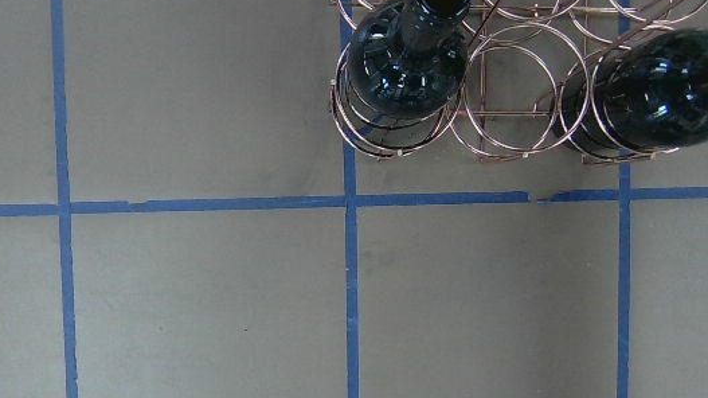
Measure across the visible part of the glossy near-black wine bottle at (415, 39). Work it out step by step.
Actual span ~ 6.6 cm
Edge pixels: (354, 34), (465, 44)
Span in pixels = sqrt((465 - 354)**2 + (44 - 34)**2) = 111 px
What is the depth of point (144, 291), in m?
0.535
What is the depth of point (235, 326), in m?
0.538
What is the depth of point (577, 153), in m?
0.533
